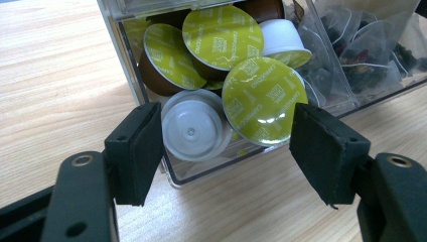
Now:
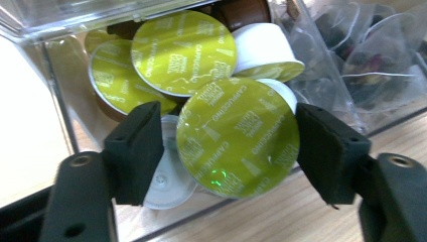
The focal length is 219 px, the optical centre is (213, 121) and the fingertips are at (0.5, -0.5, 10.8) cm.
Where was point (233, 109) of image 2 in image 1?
[266, 81]
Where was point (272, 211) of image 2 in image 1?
[276, 177]
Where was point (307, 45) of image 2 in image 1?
[310, 41]
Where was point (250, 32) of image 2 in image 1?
[270, 26]
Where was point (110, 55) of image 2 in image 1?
[157, 36]
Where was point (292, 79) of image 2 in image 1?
[298, 67]
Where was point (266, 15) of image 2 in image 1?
[280, 13]
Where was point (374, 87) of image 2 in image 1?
[362, 75]
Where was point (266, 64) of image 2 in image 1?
[284, 51]
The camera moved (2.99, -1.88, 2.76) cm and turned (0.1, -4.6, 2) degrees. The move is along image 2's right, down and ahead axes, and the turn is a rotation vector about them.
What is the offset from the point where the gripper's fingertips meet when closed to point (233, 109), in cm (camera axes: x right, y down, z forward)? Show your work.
Match in image 1: (266, 81)
Lens distortion: small
Without the rotation = (266, 81) rotated by (-0.1, 4.6, -2) degrees = (284, 78)
Parallax in x = 284 - 233 = 51 px
Pixels from centre = 284 - 213 = 71 px
Depth = (focal length * move right - pixels from centre * move ahead) / parallax = (219 * 2.99 - 71 * 2.76) / 51 = (654.81 - 195.96) / 51 = 458.85 / 51 = 9.0 cm
Right of the camera = (x - centre x) * depth / focal length = (233 - 213) * 9.0 / 219 = 0.8 cm
Down from the camera = (y - centre y) * depth / focal length = (109 - 121) * 9.0 / 219 = -0.5 cm
Offset = (right, down, depth) - fingertips = (0.8, -0.5, 9.0) - (0.5, -0.5, 10.8) = (0.3, 0.0, -1.8) cm
If I closed now, would that point be between the fingertips? yes
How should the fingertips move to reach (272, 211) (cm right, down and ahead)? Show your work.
Match in image 1: (276, 177)
Lens distortion: small
Without the rotation = (276, 177) rotated by (-0.1, 4.6, -2) degrees = (298, 176)
Parallax in y = 176 - 211 = -35 px
Pixels from centre = 176 - 121 = 55 px
Depth = (focal length * move down - pixels from centre * move ahead) / parallax = (219 * (-1.88) - 55 * 2.76) / (-35) = (-411.72 - 151.8) / (-35) = -563.52 / (-35) = 16.1 cm
Right of the camera = (x - centre x) * depth / focal length = (272 - 213) * 16.1 / 219 = 4.3 cm
Down from the camera = (y - centre y) * depth / focal length = (211 - 121) * 16.1 / 219 = 6.6 cm
Offset = (right, down, depth) - fingertips = (4.3, 6.6, 16.1) - (0.5, -0.5, 10.8) = (3.8, 7.1, 5.3) cm
If I closed now, would that point be between the fingertips? no
